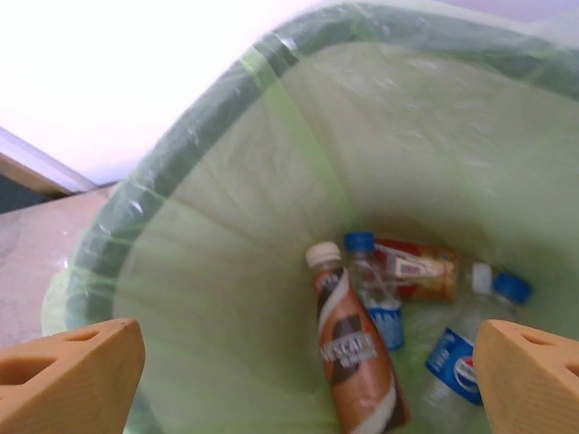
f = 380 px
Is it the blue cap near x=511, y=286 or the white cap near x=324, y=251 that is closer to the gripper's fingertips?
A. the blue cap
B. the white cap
B.
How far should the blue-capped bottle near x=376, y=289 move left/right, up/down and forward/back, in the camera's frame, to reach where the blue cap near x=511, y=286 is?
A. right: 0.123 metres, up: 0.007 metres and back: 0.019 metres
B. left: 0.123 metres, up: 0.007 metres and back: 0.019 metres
A.
